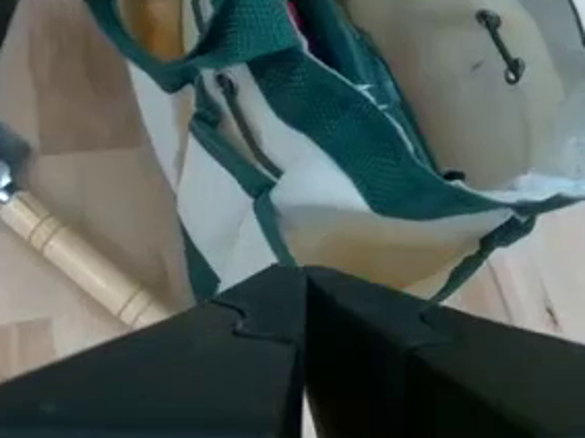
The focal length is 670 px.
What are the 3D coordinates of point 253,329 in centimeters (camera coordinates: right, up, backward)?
(-0.4, -1.1, -6.7)

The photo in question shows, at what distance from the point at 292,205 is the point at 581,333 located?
222 millimetres

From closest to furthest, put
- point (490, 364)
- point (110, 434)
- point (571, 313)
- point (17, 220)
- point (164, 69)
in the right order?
point (110, 434)
point (490, 364)
point (164, 69)
point (17, 220)
point (571, 313)

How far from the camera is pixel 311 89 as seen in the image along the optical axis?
0.608 ft

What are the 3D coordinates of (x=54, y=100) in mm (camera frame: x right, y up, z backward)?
(-114, 57, -310)

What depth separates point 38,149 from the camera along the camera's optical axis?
0.298 metres

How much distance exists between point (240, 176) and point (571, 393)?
0.162 m

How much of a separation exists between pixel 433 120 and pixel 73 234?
15.8 centimetres

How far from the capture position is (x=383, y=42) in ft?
0.963

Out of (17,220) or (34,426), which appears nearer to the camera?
(34,426)

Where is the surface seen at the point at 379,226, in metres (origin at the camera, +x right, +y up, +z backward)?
(0.025, -0.002, -0.198)

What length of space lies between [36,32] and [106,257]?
0.126 m

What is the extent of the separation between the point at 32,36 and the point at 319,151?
0.199 meters

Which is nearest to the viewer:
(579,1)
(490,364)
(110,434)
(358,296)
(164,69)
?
(110,434)

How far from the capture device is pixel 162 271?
297mm

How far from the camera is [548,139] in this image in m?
0.228

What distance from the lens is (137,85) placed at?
0.268 metres

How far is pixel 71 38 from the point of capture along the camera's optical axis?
0.324 m

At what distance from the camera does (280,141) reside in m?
0.195

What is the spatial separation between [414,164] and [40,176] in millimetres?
183

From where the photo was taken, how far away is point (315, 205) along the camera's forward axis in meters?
0.198

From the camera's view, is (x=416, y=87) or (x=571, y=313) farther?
(x=571, y=313)

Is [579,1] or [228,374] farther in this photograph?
[579,1]
